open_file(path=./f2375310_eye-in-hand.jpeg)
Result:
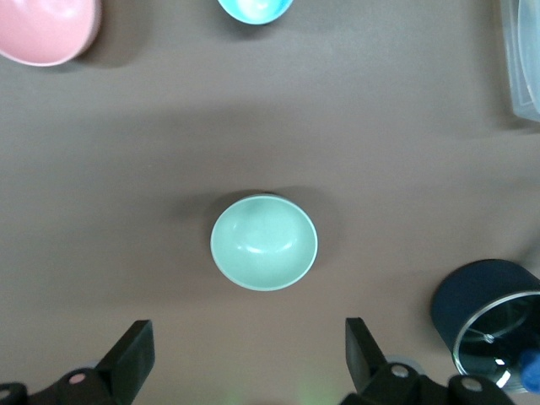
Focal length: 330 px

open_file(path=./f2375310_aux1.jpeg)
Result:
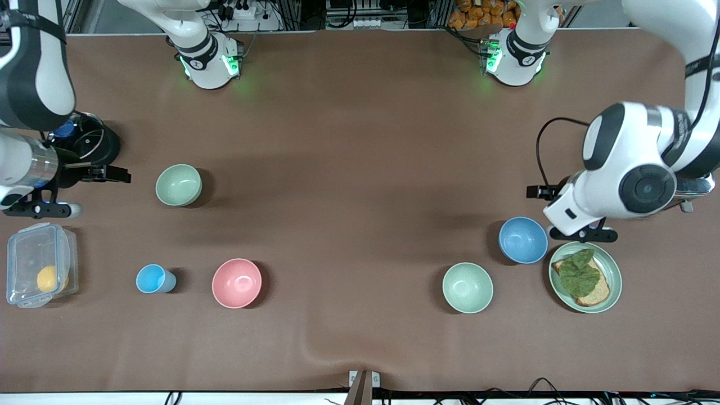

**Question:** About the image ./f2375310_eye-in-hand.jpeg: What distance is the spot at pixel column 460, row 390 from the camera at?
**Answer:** It's 3.7 inches away.

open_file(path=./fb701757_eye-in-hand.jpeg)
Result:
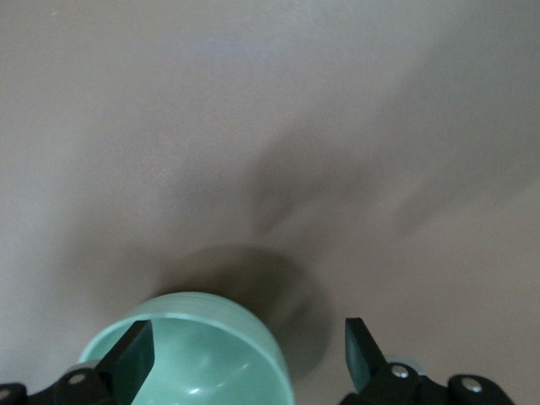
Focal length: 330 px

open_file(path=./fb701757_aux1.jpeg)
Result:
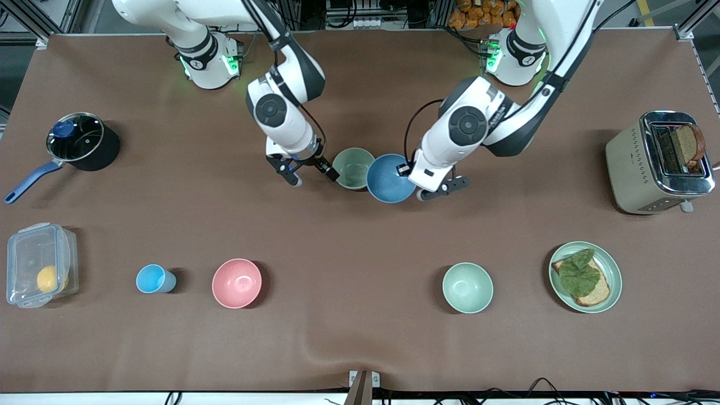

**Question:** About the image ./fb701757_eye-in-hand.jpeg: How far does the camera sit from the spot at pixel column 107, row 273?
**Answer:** The depth is 9.2 inches.

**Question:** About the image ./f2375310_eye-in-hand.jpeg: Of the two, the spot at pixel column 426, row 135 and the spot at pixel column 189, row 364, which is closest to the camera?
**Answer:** The spot at pixel column 426, row 135, by the look of it.

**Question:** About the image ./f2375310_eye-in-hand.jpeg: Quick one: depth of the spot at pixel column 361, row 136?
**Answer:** Roughly 16.1 inches from the viewpoint.

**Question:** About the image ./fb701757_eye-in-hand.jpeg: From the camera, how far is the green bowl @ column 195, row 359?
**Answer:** Roughly 9.3 inches from the viewpoint.

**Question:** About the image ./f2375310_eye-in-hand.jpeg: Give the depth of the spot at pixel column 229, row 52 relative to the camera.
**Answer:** The depth is 14.7 inches.

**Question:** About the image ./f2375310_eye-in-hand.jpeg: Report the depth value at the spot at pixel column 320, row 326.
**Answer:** 20.8 inches.

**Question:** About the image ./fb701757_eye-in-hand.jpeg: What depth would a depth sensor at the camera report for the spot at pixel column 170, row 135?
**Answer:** Around 7.7 inches.

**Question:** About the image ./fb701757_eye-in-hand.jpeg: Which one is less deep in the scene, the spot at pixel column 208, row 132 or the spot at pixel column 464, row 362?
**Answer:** The spot at pixel column 208, row 132.

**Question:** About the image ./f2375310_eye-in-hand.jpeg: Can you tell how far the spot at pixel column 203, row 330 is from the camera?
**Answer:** Roughly 21.0 inches from the viewpoint.

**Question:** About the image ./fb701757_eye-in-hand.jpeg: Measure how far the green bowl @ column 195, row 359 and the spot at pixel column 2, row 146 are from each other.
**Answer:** Roughly 7.5 inches in a straight line.

